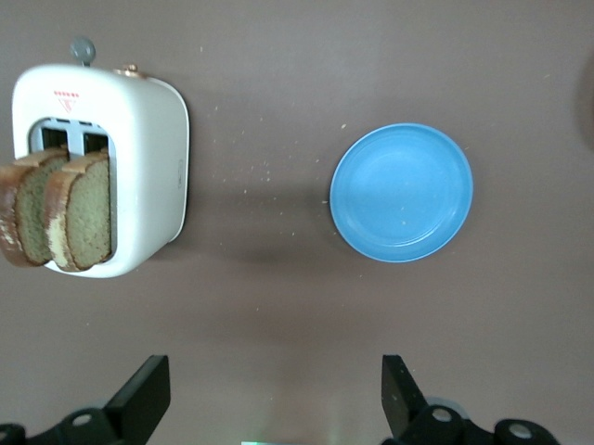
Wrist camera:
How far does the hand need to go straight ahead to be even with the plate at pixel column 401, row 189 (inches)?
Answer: 14.4
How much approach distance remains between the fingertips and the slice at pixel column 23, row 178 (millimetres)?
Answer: 152
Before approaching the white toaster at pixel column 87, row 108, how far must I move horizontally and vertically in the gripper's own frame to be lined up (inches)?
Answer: 7.7 to the left, 6.3 up
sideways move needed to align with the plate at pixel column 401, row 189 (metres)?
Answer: 0.156 to the right
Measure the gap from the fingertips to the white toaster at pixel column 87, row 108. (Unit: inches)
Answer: 12.6
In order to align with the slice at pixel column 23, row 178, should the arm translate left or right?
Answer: left
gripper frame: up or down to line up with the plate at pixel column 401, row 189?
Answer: up
